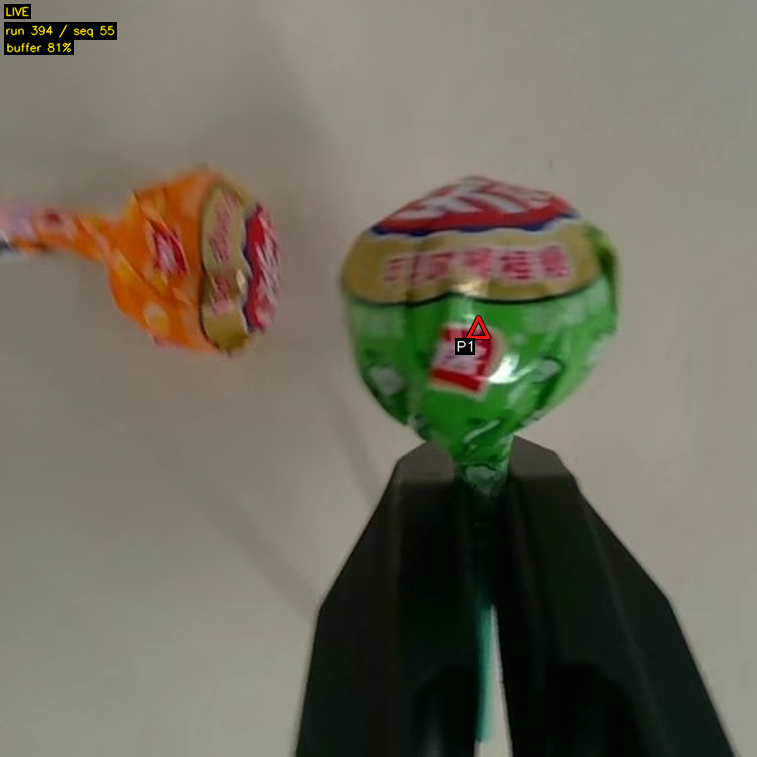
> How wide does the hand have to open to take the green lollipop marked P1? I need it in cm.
roughly 3.0 centimetres
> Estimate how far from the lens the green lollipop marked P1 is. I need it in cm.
roughly 6.8 centimetres
